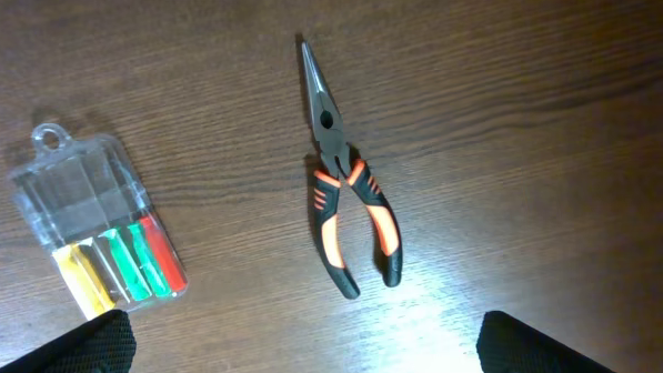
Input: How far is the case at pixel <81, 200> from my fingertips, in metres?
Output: 0.199 m.
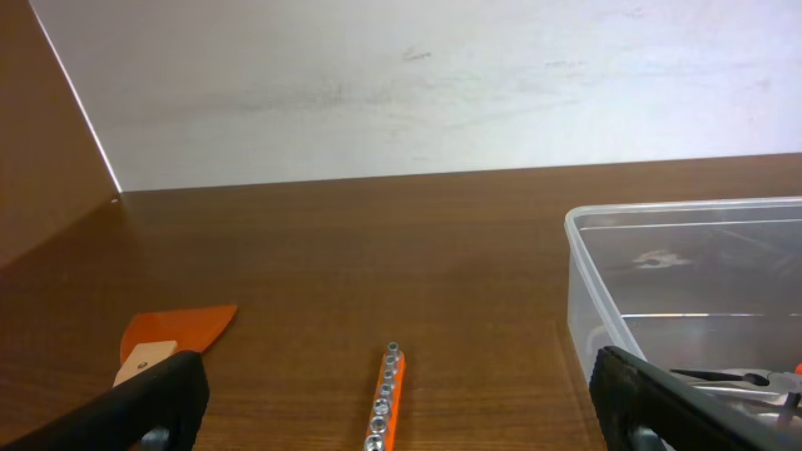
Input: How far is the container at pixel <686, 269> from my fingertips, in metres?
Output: 0.308 m.
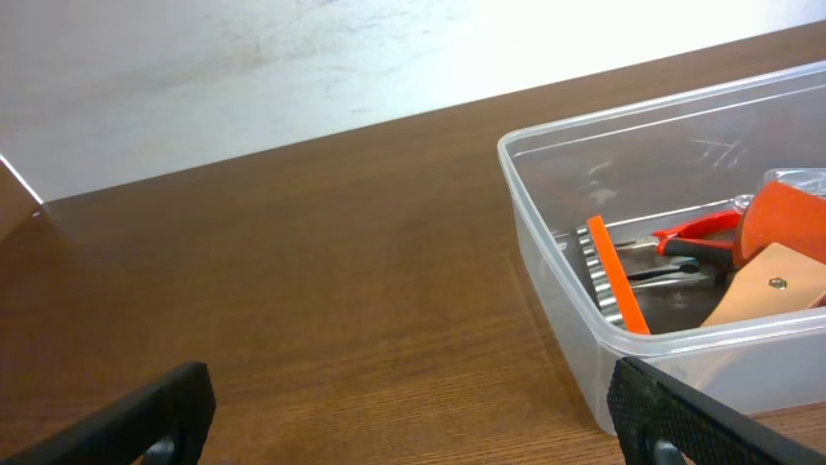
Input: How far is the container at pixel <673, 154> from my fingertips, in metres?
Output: 0.299 m.
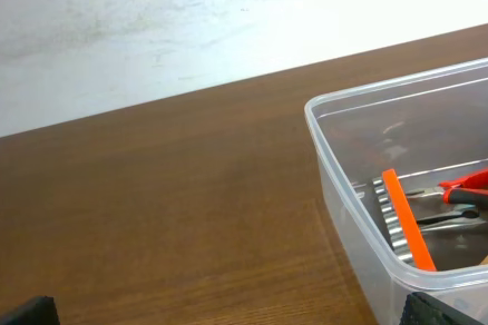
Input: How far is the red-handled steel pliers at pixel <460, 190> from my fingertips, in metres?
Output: 0.268 m.
